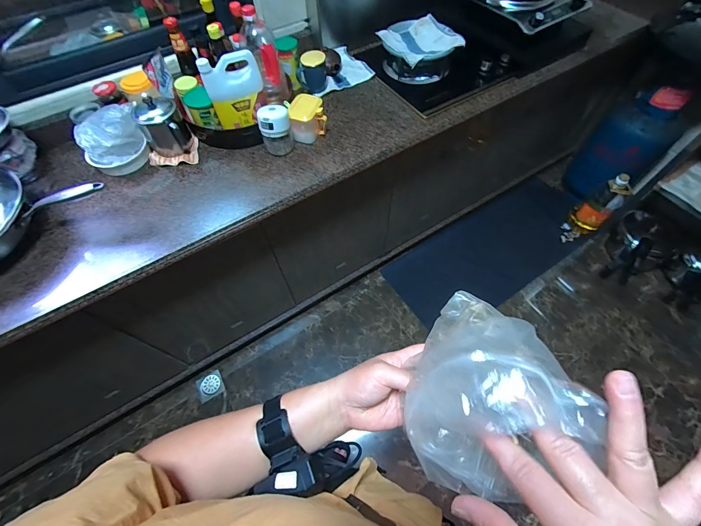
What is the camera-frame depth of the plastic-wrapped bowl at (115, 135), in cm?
90.3
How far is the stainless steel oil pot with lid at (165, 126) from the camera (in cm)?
90.4
